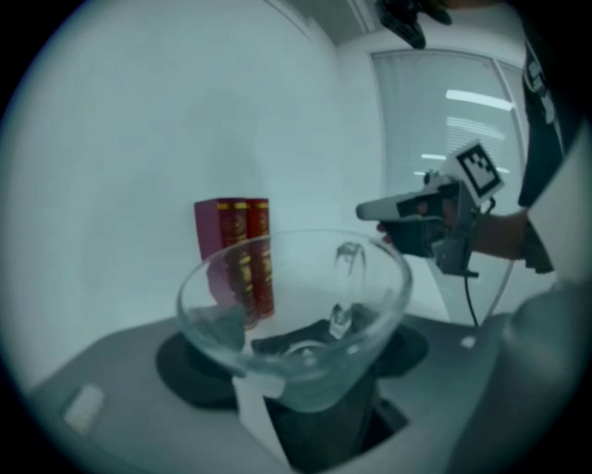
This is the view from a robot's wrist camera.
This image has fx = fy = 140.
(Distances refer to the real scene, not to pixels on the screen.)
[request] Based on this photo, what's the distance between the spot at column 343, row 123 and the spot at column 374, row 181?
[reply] The distance is about 50.0 cm.
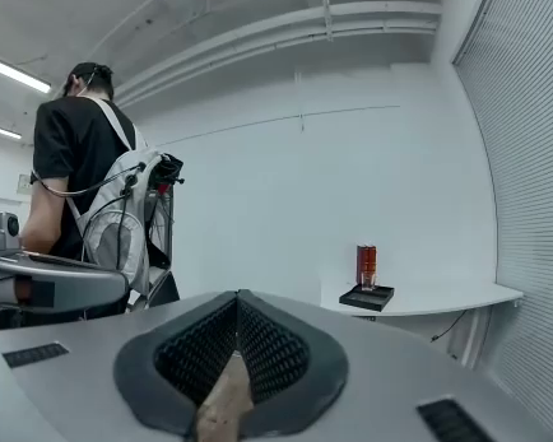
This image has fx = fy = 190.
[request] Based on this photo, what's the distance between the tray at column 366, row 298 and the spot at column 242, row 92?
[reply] The distance is about 205.7 cm.
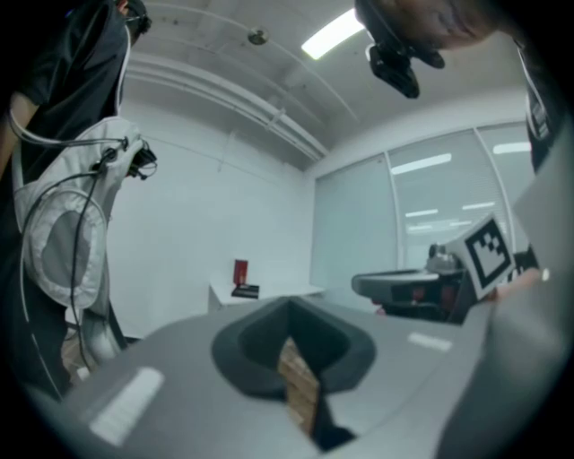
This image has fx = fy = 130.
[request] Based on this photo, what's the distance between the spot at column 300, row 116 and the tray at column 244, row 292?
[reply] The distance is about 282.1 cm.
